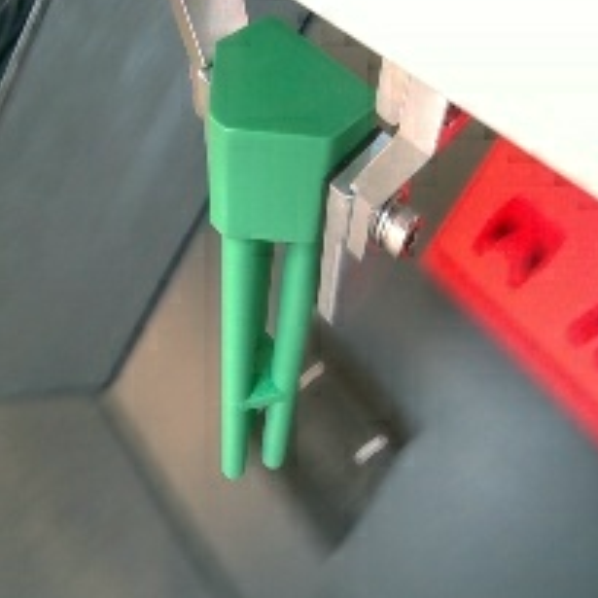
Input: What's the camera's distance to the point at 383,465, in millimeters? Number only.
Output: 408
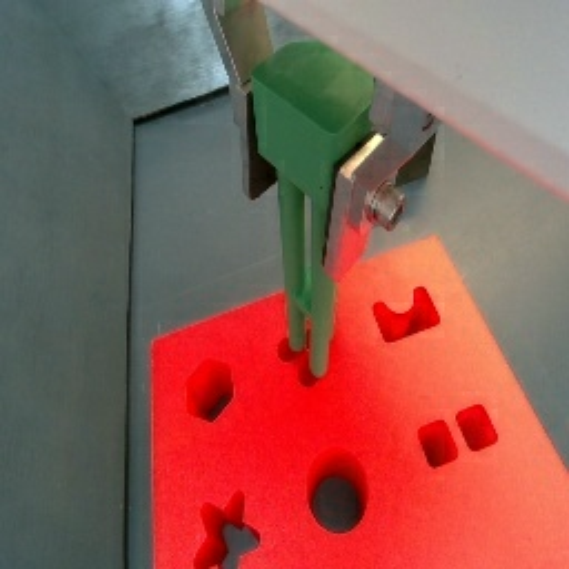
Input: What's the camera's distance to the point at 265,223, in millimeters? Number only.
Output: 373
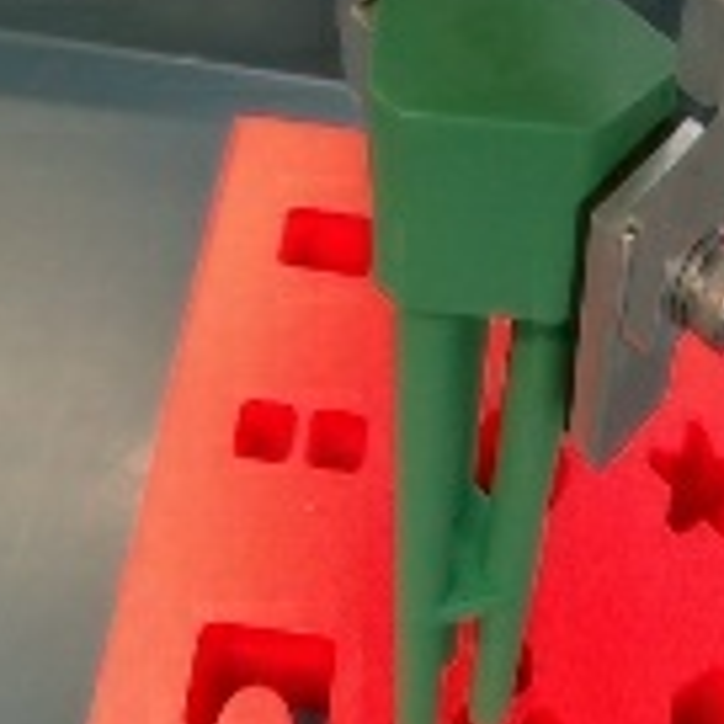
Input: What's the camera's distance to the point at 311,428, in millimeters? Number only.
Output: 293
